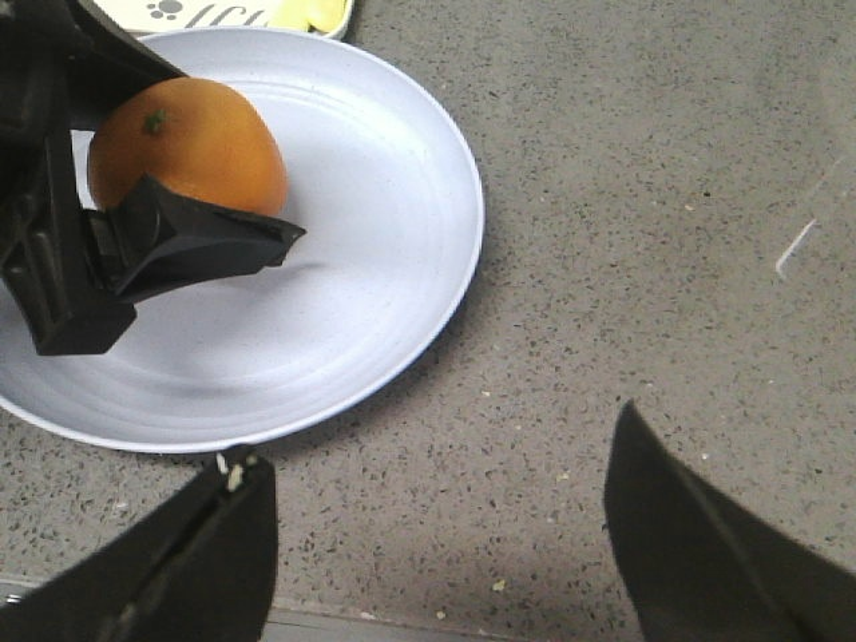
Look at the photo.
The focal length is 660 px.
Compute the x-y correction (gripper frame, no approach) needed to point the gripper at the orange seen at column 201, row 134. In m, please. Answer in JSON. Positive means right and up.
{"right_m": -0.09, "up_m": 0.04}
Project the fingertip-to-orange seen at column 201, row 134 vector onto the approach axis: how long is it? In m, please. Answer in JSON.
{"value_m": 0.15}
